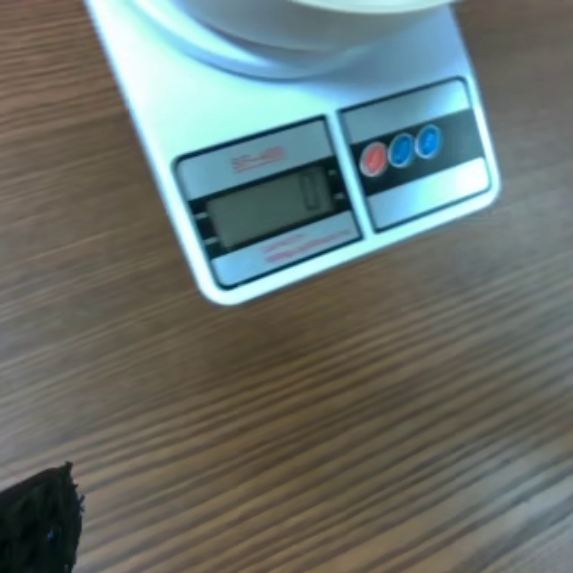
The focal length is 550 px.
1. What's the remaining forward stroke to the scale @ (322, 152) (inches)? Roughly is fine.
7 in or so.
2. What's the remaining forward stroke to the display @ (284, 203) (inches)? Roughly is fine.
6 in or so.
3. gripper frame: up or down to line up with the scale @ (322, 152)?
Shift up.
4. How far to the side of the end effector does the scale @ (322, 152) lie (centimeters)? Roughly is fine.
1 cm to the left.
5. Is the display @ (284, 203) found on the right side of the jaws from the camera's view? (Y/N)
N
